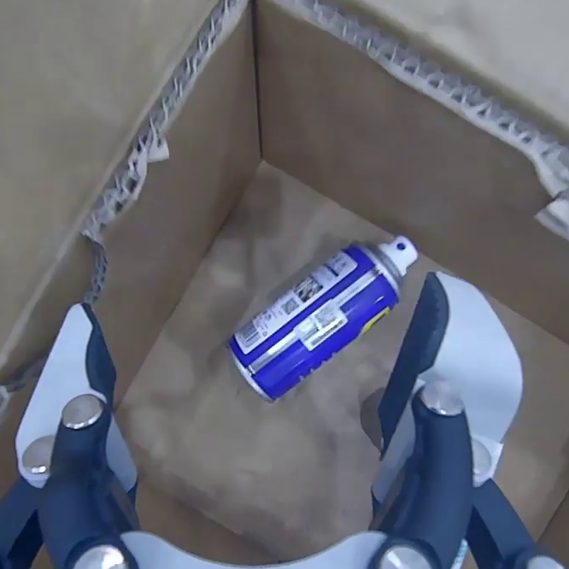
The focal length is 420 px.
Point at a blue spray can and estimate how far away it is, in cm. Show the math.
Pixel: (348, 294)
Opposite edges: (242, 376), (412, 244)
Size in the image = √((412 − 242)² + (376 − 244)²) = 215 px
Actual size ≈ 12.5 cm
Distance from the camera = focal length × actual size ÷ size in the image = 420 × 12.5 ÷ 215 = 24.4 cm
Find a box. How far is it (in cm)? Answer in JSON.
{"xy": [21, 80], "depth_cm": 8.9}
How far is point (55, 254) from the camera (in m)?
0.119
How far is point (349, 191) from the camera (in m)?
0.241
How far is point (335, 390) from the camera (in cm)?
27.2
